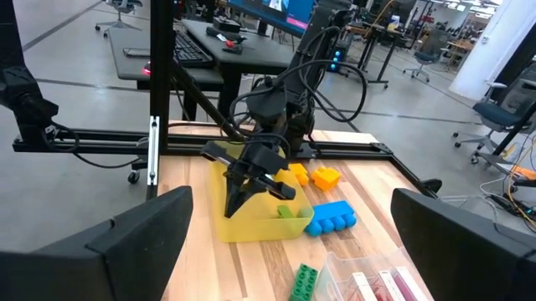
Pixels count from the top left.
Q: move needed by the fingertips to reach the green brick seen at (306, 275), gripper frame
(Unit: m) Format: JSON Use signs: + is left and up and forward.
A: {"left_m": -0.054, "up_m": -0.306, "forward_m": 0.264}
